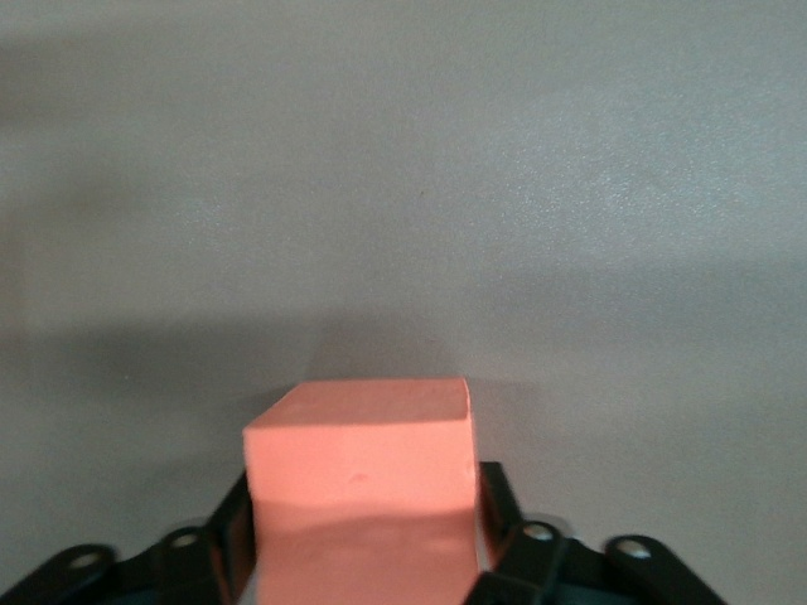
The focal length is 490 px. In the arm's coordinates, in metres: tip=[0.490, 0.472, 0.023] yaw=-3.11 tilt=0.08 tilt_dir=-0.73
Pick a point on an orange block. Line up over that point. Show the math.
Orange block: at (359, 455)
Spot straight below the gripper: (374, 482)
Offset right in the picture ≈ 0.002 m
Offset up in the picture ≈ 0.024 m
Picture right, in the arm's axes = (cos(yaw), sin(yaw)) = (cos(-3.11), sin(-3.11)) = (-1.000, -0.032)
Picture up, in the arm's axes = (-sin(yaw), cos(yaw)) = (0.032, -1.000)
Move = offset right × picture right + offset up × picture up = 0.002 × (-1.000, -0.032) + 0.024 × (0.032, -1.000) = (-0.001, -0.024) m
Target = tip + move = (0.490, 0.472) + (-0.001, -0.024) = (0.489, 0.448) m
Distance to move = √((-0.001)² + (-0.024)²) = 0.024 m
Already lined up (within 0.02 m)? 0.024 ≥ 0.02, so no
